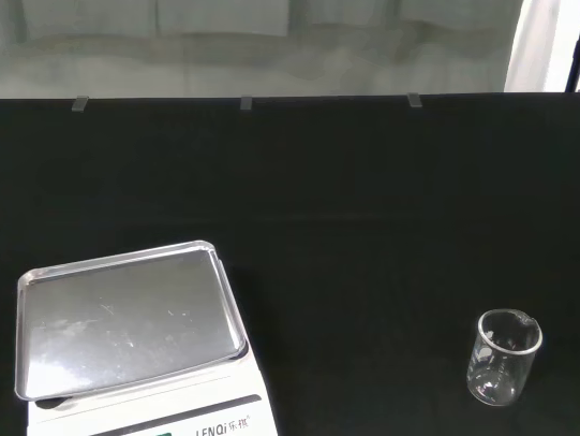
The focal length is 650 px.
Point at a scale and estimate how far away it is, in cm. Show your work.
Position in the image: (139, 378)
Edge pixels: (28, 403), (256, 363)
Apparent span = √((256 - 28)² + (403 - 363)²) = 231 px
Physical span ≈ 18.6 cm
Distance = focal length · physical span / apparent span = 650 · 18.6 / 231 = 52.3 cm
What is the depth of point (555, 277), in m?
0.733
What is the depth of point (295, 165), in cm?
89.9
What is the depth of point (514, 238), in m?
0.784
